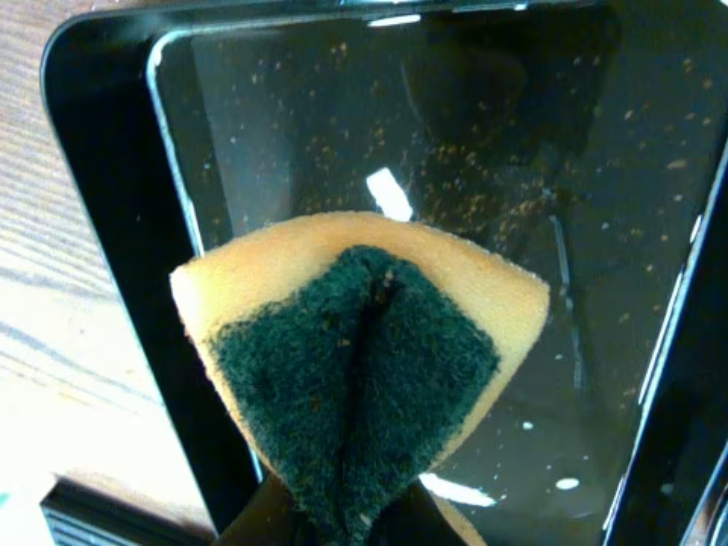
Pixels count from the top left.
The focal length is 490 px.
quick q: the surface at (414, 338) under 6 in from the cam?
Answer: yep
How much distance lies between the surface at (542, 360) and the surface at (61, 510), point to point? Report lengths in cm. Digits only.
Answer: 37.0
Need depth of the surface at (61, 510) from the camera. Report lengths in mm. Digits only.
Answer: 356
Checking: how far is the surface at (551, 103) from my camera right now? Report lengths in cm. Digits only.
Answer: 14.0
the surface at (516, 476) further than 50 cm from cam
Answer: nope
